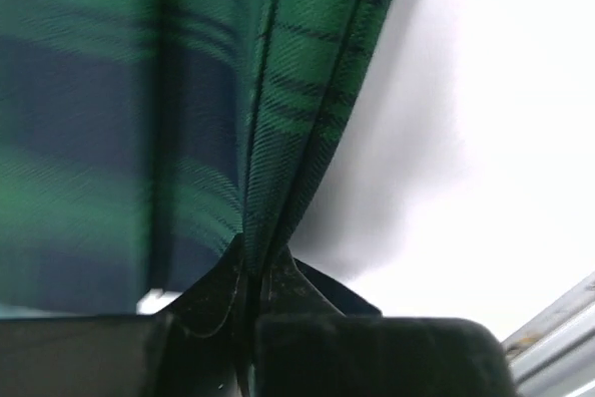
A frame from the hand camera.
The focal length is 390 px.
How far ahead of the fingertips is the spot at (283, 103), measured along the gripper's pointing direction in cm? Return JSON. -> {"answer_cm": 0.6}
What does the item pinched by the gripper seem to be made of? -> It seems to be made of woven fabric.
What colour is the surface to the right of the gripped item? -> White
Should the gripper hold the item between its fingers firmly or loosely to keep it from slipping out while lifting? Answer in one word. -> Firmly
